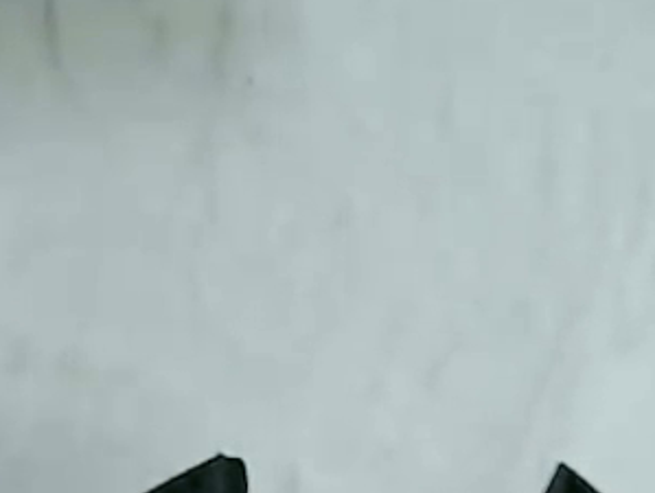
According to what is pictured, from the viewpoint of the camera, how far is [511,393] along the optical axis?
0.684 ft

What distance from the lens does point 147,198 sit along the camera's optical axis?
0.198 meters

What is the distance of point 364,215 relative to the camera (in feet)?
0.655

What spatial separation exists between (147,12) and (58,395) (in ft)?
0.262

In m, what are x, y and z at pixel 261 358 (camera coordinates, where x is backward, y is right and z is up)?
(-0.205, -0.014, -0.023)

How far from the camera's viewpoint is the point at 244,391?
0.206 metres

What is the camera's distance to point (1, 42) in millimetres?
191

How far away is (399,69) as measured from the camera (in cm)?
19.4

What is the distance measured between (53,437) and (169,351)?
32 millimetres

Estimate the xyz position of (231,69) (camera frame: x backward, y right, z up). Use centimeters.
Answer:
(-19.3, -1.8, 3.4)

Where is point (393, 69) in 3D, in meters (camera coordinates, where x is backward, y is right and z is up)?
(-0.194, 0.012, 0.034)

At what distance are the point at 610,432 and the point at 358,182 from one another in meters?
0.077

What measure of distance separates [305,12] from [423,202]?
43 millimetres

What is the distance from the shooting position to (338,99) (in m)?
0.195

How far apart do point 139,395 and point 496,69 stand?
0.098 meters

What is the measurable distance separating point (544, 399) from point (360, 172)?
0.205 ft

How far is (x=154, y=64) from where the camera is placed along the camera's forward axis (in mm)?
192

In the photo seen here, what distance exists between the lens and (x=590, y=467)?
212 millimetres
